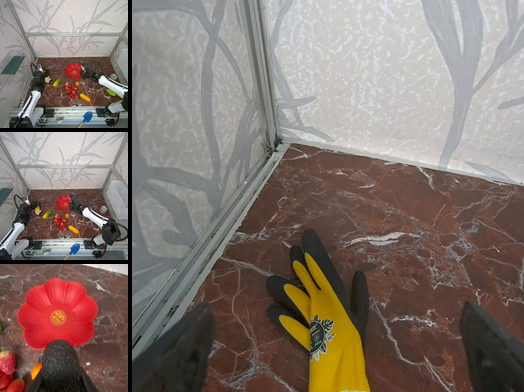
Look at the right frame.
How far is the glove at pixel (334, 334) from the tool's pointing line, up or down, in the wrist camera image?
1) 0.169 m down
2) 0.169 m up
1) 0.169 m down
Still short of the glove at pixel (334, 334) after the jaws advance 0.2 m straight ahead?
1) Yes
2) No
2) No
